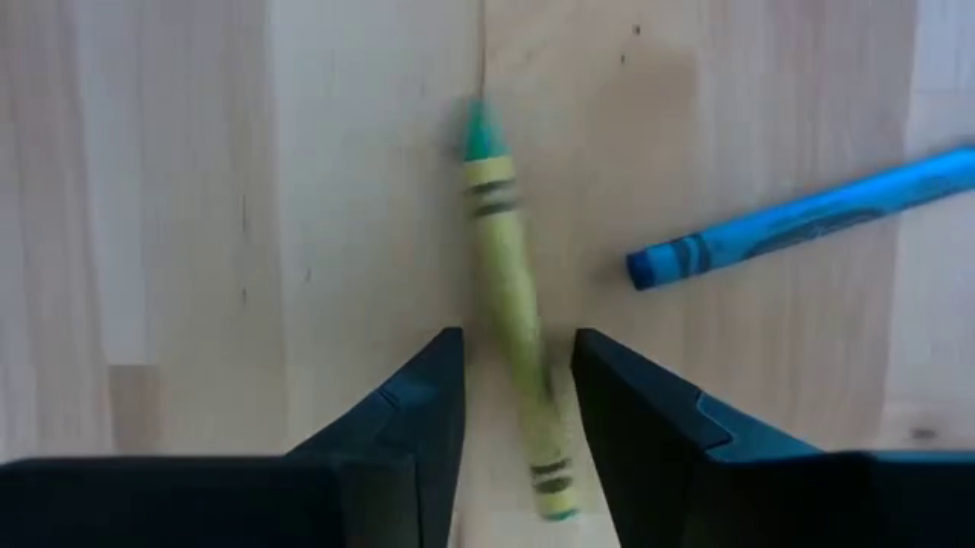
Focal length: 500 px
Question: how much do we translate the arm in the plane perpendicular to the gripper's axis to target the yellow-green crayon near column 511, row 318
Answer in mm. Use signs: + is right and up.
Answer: -5, 10

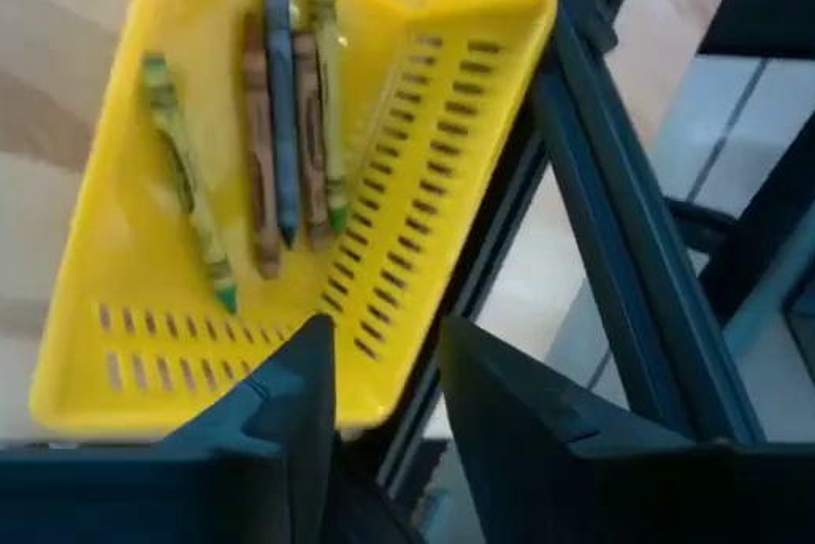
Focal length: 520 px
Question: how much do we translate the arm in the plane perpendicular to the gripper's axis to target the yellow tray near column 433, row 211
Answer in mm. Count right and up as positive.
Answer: 19, 6

